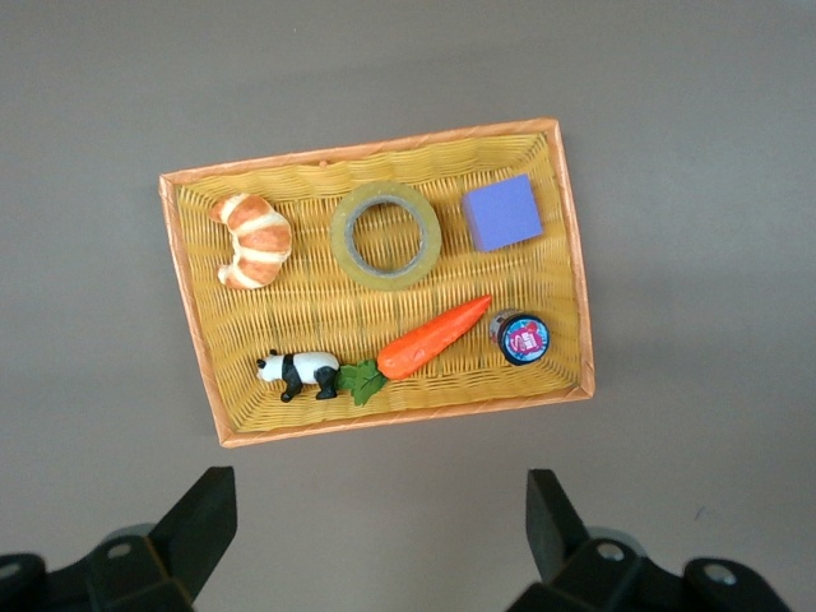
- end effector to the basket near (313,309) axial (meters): 0.398
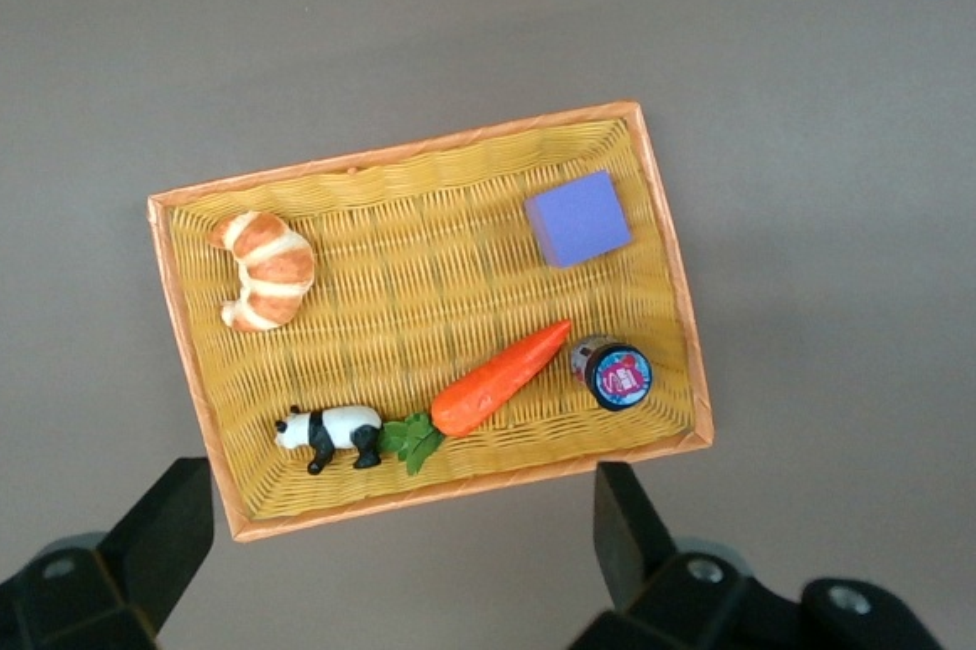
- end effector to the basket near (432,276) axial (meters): 0.410
